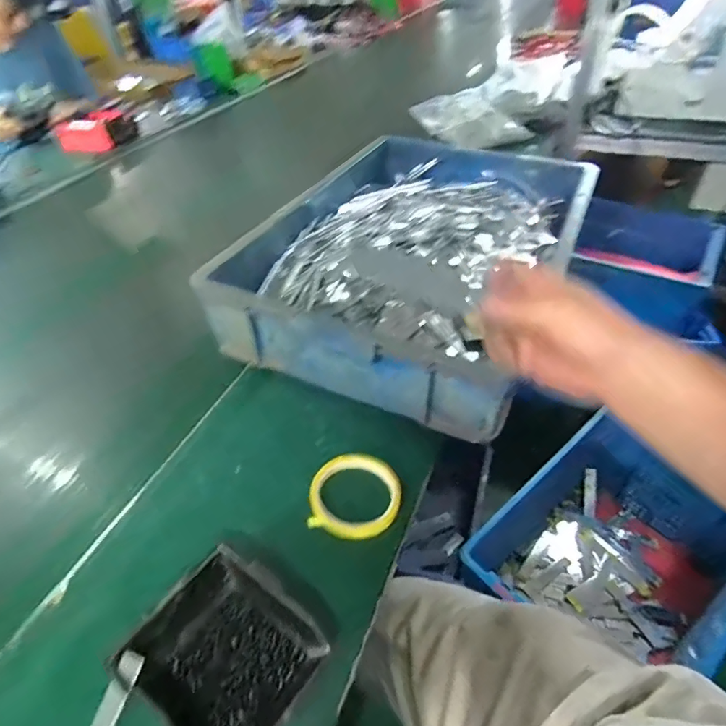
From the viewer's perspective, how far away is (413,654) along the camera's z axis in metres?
0.642

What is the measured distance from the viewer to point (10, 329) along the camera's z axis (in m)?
1.201

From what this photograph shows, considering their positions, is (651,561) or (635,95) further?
(635,95)

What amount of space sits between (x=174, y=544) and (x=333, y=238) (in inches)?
19.27

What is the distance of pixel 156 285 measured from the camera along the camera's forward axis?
1492 mm

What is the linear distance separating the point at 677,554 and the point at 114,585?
1172 millimetres

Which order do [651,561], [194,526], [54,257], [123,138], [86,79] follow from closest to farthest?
[194,526] → [651,561] → [54,257] → [123,138] → [86,79]

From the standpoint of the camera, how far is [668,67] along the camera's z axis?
133.9cm

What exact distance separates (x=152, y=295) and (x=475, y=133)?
1.053 metres

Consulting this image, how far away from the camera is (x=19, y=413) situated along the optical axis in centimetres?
122.4

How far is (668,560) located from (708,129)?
1.124 metres

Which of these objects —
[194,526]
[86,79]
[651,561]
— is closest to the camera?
[194,526]

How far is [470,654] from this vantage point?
0.541 meters

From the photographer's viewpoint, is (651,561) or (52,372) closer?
(651,561)

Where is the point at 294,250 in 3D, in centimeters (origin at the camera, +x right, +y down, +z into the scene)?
(-10.6, -17.4, 74.5)

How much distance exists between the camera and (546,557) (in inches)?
47.10

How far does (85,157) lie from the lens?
52.28 inches

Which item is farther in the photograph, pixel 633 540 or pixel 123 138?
pixel 123 138

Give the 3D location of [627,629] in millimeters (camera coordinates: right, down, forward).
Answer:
(602, 607, 1099)

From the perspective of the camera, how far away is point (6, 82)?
1.505 metres

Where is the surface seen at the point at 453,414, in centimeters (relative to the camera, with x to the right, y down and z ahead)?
(10.3, 5.9, 55.1)

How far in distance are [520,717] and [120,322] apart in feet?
4.475

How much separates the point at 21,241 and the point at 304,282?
0.921m
